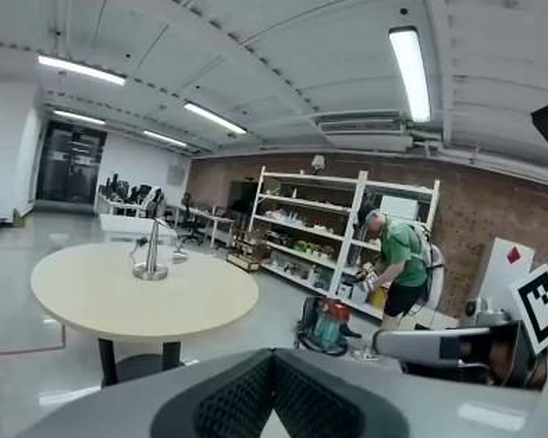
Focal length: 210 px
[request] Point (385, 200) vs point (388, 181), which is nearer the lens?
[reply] point (385, 200)
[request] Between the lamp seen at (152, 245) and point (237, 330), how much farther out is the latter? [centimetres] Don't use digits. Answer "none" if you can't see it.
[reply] one hundred centimetres
